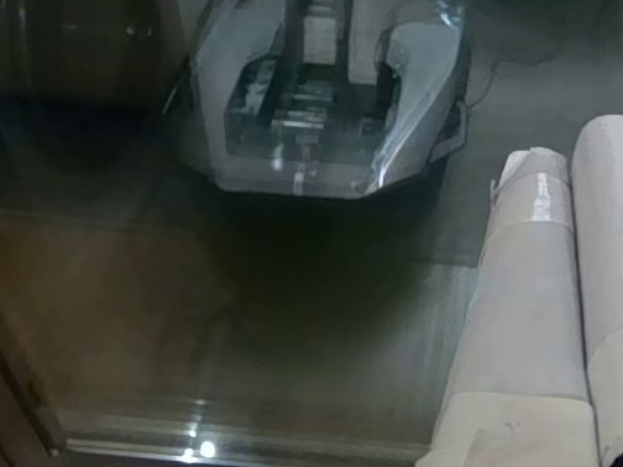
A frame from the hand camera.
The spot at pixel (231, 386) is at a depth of 105 cm.
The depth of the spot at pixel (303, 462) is 113 cm.
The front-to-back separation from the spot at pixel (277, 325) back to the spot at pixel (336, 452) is 17 cm.
